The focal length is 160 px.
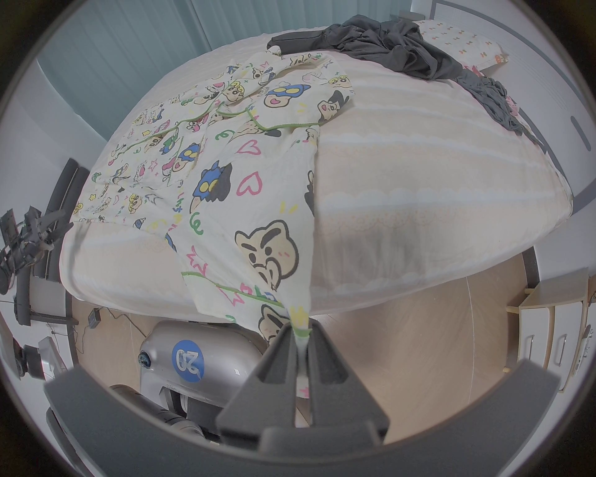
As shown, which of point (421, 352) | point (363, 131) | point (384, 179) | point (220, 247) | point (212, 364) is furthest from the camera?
point (421, 352)

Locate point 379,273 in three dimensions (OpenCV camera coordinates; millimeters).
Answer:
(67, 29, 122)

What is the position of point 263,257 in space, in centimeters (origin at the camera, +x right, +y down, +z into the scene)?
(-2.1, 1.1, 9.6)

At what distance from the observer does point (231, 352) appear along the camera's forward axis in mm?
272

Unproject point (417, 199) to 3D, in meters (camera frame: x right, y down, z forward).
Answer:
(0.111, -0.036, 0.126)

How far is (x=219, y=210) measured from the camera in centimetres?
11.6

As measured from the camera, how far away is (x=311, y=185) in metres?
0.12

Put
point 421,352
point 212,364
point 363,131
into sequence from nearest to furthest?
point 363,131 → point 212,364 → point 421,352

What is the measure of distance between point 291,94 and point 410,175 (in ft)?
0.51

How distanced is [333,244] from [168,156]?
0.26m

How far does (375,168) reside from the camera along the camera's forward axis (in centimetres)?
13.8

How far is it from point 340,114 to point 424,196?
14.2 cm

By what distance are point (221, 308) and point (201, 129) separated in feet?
0.80

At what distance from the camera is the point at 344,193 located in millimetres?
134

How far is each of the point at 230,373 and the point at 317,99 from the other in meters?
0.47

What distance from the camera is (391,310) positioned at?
17.90 inches

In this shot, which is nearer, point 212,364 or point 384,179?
point 384,179

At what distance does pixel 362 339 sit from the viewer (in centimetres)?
44.1

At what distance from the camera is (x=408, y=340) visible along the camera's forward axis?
1.357 ft

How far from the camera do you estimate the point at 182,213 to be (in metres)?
0.13

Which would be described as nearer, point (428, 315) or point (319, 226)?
point (319, 226)

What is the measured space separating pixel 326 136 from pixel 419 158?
107 millimetres

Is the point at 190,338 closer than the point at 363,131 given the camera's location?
No
